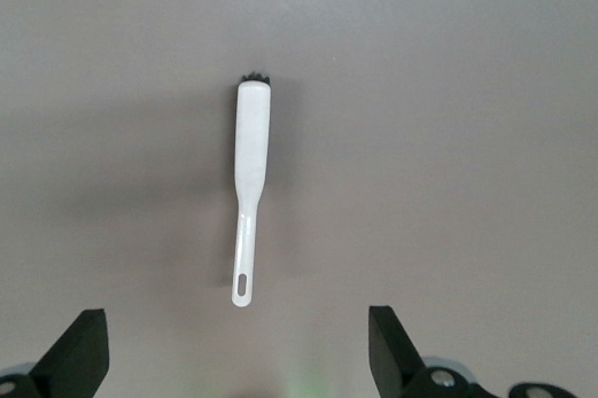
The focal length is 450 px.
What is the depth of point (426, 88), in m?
0.567
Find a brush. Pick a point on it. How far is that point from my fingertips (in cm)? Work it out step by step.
Where the fingertips would meet: pixel (238, 314), depth ≈ 16.4 cm
Brush: pixel (251, 140), depth ≈ 52.6 cm
Ahead = object depth - fingertip depth = 52.6 - 16.4 = 36.2 cm
Right of the fingertips ≈ -0.8 cm
Down from the fingertips ≈ -7.5 cm
Total distance = sqrt(ahead^2 + right^2 + down^2) = sqrt(36.2^2 + (-0.8)^2 + (-7.5)^2) = 37.0 cm
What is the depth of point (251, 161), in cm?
53.3
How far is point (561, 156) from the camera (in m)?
0.597
